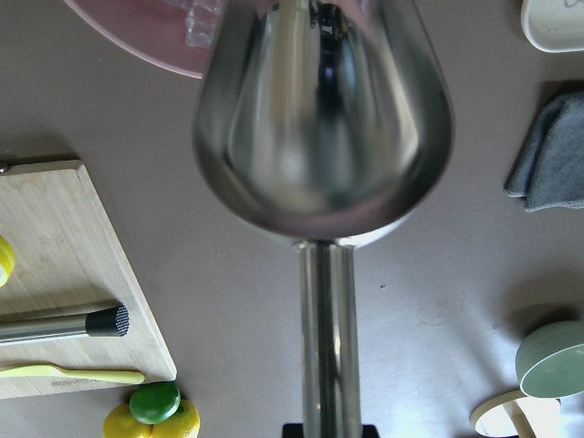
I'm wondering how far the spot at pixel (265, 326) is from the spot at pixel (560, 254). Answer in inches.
approx 14.0 in
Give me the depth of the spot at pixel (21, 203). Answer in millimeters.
I'd say 363 mm.
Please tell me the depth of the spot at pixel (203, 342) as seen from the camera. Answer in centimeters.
It's roughly 53.2 cm from the lens.
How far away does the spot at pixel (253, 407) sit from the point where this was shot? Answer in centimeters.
I'd estimate 64.3 cm.
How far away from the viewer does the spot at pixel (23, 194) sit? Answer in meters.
It's roughly 0.358 m from the lens.
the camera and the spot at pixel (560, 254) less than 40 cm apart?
No.
